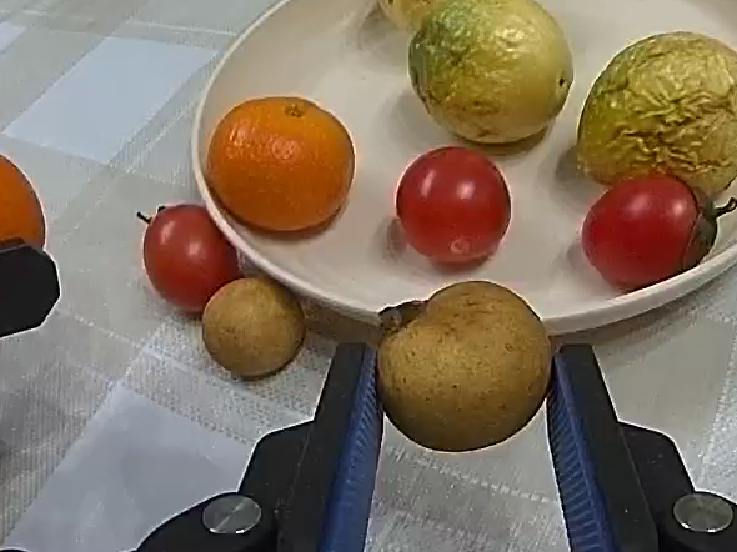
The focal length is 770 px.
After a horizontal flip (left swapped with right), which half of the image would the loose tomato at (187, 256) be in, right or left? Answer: right
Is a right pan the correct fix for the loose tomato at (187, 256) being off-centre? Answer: no
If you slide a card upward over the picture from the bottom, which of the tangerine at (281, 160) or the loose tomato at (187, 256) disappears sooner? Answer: the loose tomato
